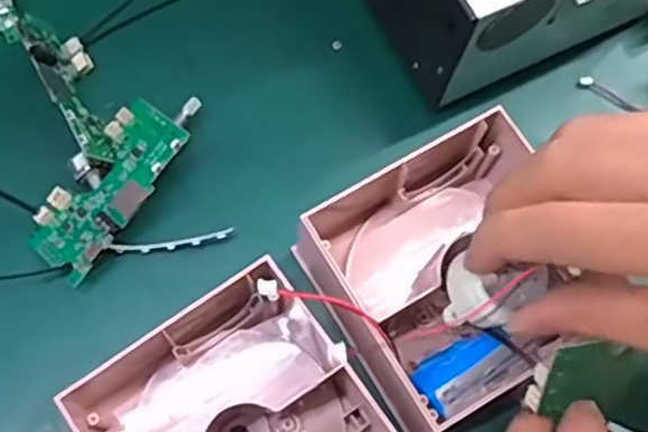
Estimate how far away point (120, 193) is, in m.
0.333
